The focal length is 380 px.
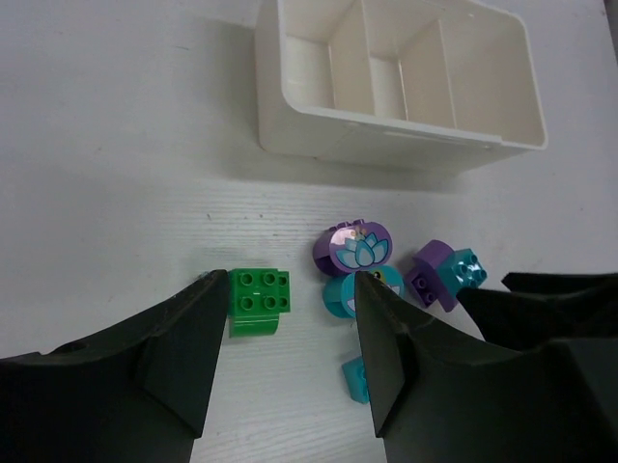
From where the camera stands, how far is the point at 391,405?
0.092 metres

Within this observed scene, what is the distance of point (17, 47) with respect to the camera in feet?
0.872

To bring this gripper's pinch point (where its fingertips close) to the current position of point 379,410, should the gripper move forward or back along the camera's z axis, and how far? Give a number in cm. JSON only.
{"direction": "back", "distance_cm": 4.3}

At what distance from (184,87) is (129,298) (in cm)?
17.5

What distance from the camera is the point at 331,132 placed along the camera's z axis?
28.4 cm

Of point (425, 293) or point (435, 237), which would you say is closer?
point (425, 293)

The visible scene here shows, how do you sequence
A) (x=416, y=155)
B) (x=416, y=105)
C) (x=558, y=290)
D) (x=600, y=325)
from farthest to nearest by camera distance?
1. (x=416, y=105)
2. (x=416, y=155)
3. (x=558, y=290)
4. (x=600, y=325)

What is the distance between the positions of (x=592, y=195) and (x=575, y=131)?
0.314ft

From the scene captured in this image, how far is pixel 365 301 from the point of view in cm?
12.7

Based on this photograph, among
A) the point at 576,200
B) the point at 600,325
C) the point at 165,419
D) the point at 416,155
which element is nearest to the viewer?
the point at 165,419

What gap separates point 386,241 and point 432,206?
0.101 m

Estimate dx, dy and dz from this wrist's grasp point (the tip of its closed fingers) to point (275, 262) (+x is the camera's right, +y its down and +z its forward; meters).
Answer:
(-0.024, 0.005, 0.167)

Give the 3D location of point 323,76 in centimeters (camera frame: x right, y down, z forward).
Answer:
(1.3, -15.7, 36.8)

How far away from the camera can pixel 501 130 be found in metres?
0.387

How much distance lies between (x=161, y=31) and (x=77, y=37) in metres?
0.063

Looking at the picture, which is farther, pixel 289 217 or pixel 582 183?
pixel 582 183

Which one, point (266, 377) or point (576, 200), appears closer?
point (266, 377)

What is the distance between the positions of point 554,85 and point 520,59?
0.231m

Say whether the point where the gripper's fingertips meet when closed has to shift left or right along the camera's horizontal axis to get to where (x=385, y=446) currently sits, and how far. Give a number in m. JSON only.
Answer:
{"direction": "right", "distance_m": 0.026}

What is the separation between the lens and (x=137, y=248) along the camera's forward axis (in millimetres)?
274

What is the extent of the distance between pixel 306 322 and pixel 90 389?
269mm

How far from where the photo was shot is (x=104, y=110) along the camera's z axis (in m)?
0.282

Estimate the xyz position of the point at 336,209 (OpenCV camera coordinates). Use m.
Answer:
(0.023, -0.025, 0.350)

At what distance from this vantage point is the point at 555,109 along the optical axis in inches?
20.92

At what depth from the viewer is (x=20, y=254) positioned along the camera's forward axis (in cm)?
24.5

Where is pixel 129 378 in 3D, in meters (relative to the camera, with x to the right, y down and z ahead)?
(-0.033, 0.026, 0.067)

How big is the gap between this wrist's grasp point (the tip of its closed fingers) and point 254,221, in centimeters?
17.3
